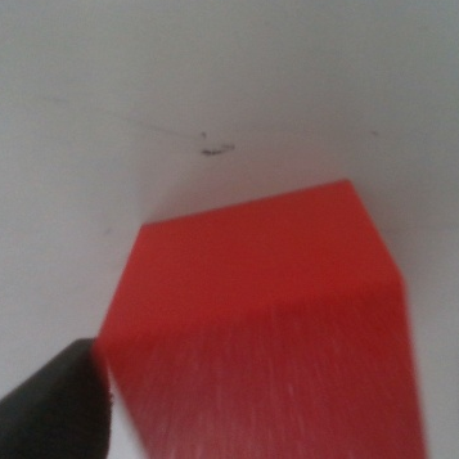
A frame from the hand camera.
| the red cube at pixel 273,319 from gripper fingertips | 27 millimeters |
